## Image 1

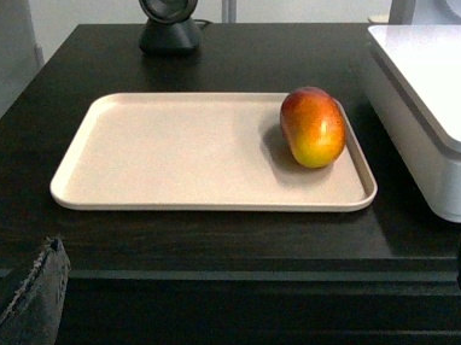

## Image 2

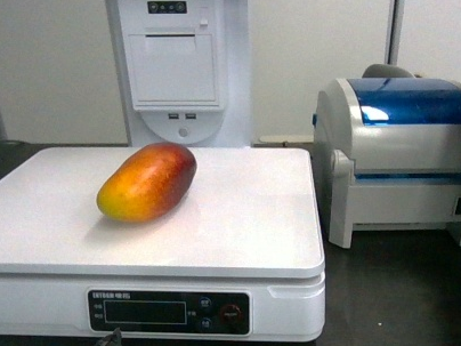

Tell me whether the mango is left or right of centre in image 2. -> left
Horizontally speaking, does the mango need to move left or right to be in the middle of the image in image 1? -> left
